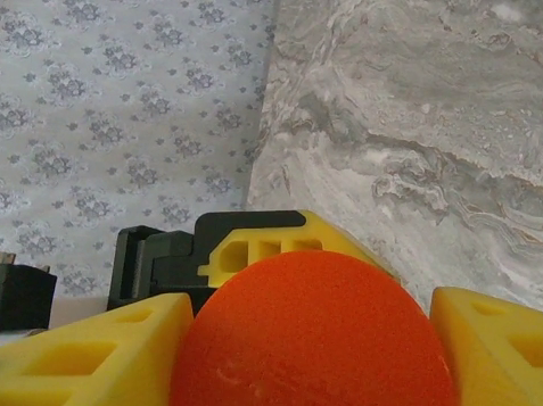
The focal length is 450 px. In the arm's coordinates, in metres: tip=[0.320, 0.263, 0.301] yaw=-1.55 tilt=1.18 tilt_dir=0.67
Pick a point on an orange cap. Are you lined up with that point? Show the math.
Orange cap: at (312, 341)
Going straight down, the gripper lands at: (311, 311)
Gap right in the image ≈ 0.016 m
Gap up in the image ≈ -0.005 m
Image right, in the arm's axes = (cos(yaw), sin(yaw)) = (cos(-1.55), sin(-1.55)) = (0.021, -1.000)
Image up, in the arm's axes = (-sin(yaw), cos(yaw)) = (1.000, 0.021)
Move = gap right × image right + gap up × image up = 0.016 × (0.021, -1.000) + (-0.005) × (1.000, 0.021) = (-0.005, -0.016) m
New position = tip + move = (0.320, 0.263) + (-0.005, -0.016) = (0.315, 0.247) m
Length of the move = √((-0.005)² + (-0.016)²) = 0.017 m
Lined up (within 0.02 m)? 0.017 < 0.02, so yes
